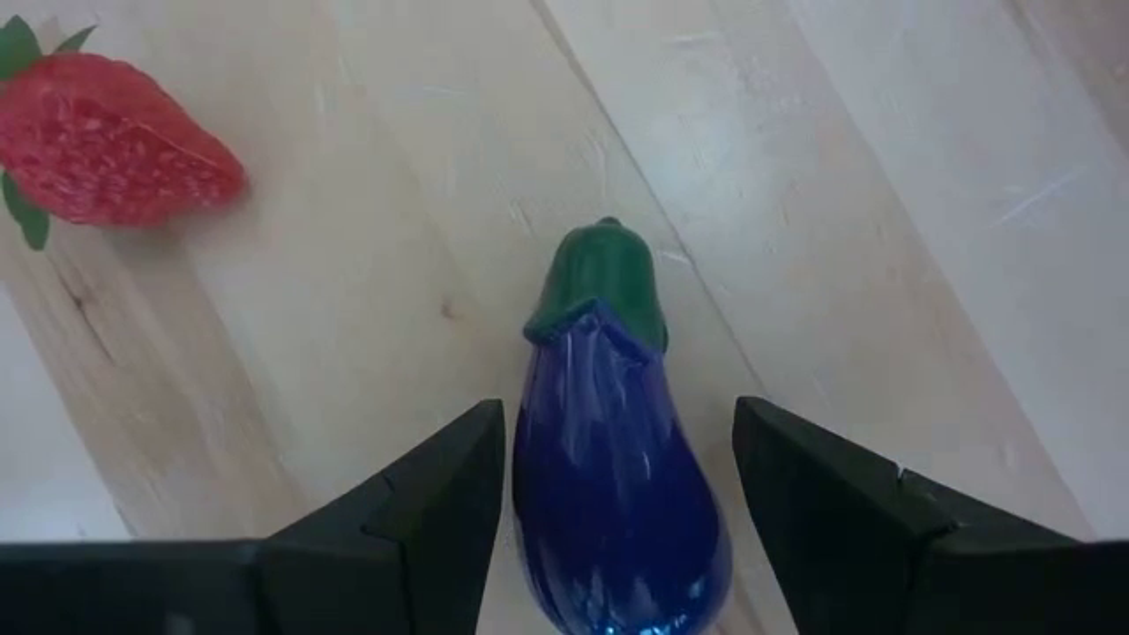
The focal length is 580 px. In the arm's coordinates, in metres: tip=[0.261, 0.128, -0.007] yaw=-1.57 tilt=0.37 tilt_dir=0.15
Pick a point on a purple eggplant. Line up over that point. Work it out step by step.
Purple eggplant: pixel (607, 477)
Going straight down, the gripper lands at: (624, 419)
Offset right in the picture ≈ -0.003 m
Offset up in the picture ≈ -0.007 m
Picture right, in the arm's axes = (cos(yaw), sin(yaw)) = (cos(-1.57), sin(-1.57)) = (0.001, -1.000)
Picture up, in the arm's axes = (-sin(yaw), cos(yaw)) = (1.000, 0.001)
Move = offset right · picture right + offset up · picture up = -0.003 · (0.001, -1.000) + (-0.007) · (1.000, 0.001) = (-0.007, 0.003) m
Target = tip + move = (0.261, 0.128) + (-0.007, 0.003) = (0.254, 0.131) m
Distance to move = √((-0.007)² + 0.003²) = 0.008 m
Already lined up (within 0.02 m)? 0.008 < 0.02, so yes
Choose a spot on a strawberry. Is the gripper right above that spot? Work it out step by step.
Strawberry: pixel (115, 143)
Going straight down, the gripper lands at: (624, 419)
Offset right in the picture ≈ -0.092 m
Offset up in the picture ≈ 0.050 m
Picture right, in the arm's axes = (cos(yaw), sin(yaw)) = (cos(-1.57), sin(-1.57)) = (0.001, -1.000)
Picture up, in the arm's axes = (-sin(yaw), cos(yaw)) = (1.000, 0.001)
Move = offset right · picture right + offset up · picture up = -0.092 · (0.001, -1.000) + 0.050 · (1.000, 0.001) = (0.050, 0.092) m
Target = tip + move = (0.261, 0.128) + (0.050, 0.092) = (0.311, 0.220) m
Distance to move = √(0.050² + 0.092²) = 0.105 m
Lined up (within 0.02 m)? 0.105 ≥ 0.02, so no
